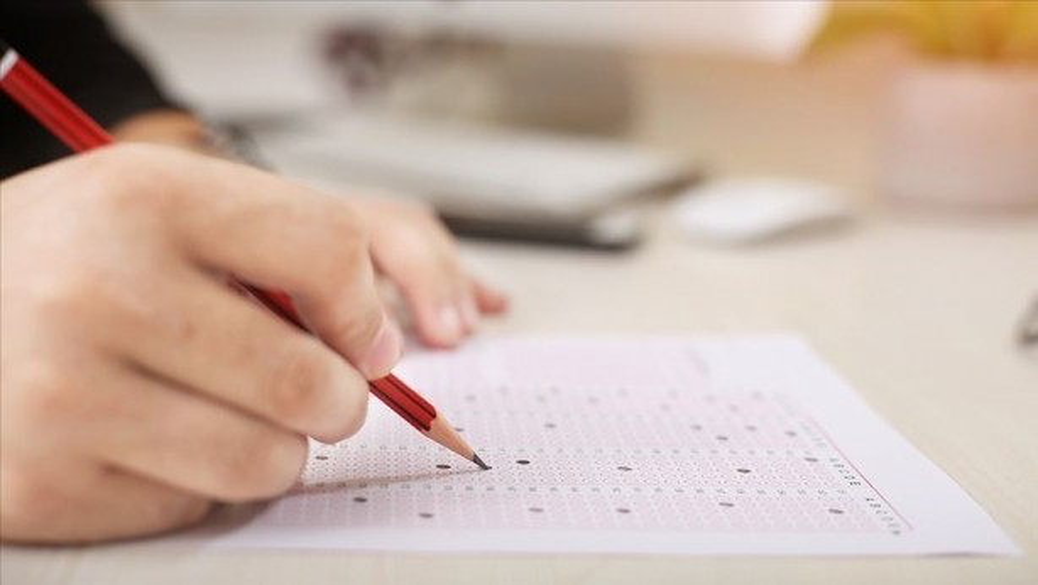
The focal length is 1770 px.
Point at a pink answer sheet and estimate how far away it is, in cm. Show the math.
Location: (628, 464)
Endpoints: (195, 538), (932, 464)
Size in pixels = √((932 - 195)² + (538 - 464)²) = 741 px
Actual size ≈ 19.4 cm
Depth = focal length × actual size / size in pixels = 1770 × 19.4 / 741 = 46.3 cm
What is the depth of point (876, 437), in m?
0.496
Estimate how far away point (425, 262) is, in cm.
59.2
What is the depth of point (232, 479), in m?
0.408
